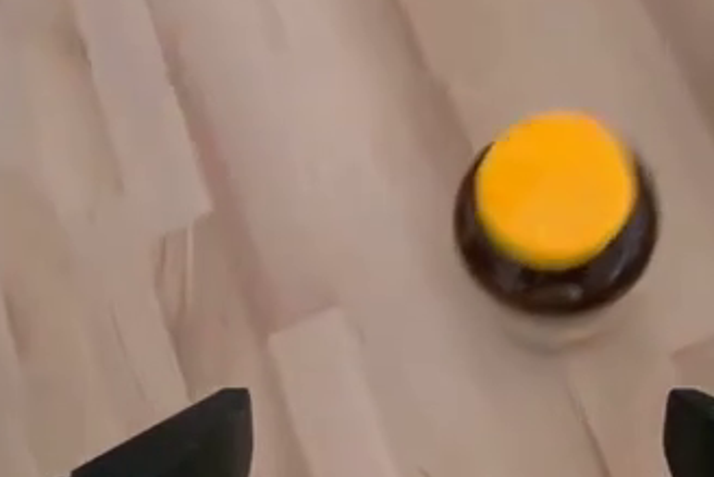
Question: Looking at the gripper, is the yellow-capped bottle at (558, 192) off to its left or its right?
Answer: right

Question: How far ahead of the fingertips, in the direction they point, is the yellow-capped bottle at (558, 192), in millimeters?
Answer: 114

